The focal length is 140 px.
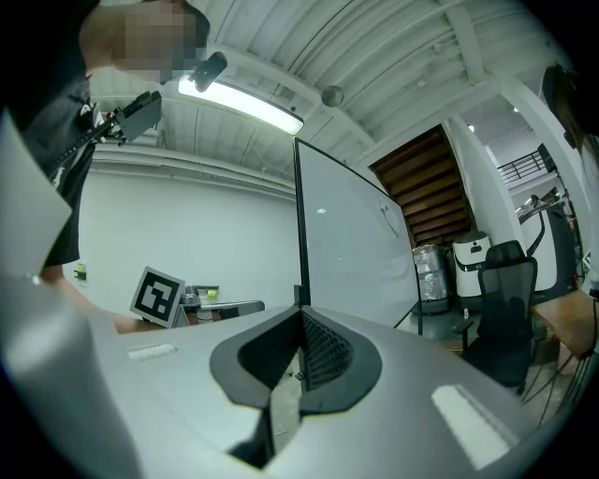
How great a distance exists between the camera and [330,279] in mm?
410

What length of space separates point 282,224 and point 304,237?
6.644 ft

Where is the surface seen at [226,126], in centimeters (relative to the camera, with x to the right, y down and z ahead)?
(-89.2, -133.3, 131.5)

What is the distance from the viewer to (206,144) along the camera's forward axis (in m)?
1.497

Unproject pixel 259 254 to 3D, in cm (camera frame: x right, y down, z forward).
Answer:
(-60.7, 23.6, 203.9)

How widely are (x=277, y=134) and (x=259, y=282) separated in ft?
6.523

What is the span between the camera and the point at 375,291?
20.93 inches

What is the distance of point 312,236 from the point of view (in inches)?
16.32

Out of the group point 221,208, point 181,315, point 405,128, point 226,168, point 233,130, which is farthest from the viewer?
point 221,208

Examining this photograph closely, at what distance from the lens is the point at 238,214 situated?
79.25 inches

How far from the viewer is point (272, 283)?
2.023 m

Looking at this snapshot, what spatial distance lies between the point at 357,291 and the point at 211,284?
1778mm

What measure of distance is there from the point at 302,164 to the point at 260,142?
1.600 metres

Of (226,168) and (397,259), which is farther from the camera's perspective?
(226,168)

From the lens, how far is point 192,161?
54.80 inches

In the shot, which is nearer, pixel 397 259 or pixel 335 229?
pixel 335 229

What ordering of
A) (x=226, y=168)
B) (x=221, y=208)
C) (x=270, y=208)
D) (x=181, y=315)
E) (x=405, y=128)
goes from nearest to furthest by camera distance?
(x=181, y=315)
(x=405, y=128)
(x=226, y=168)
(x=221, y=208)
(x=270, y=208)

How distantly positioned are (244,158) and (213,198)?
0.751 metres

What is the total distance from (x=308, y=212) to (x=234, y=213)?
6.152ft

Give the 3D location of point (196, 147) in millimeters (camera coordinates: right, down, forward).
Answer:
(-1444, -1255, 1488)

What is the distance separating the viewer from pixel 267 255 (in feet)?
6.876

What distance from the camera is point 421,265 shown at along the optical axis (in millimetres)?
1683

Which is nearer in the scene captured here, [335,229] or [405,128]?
[335,229]
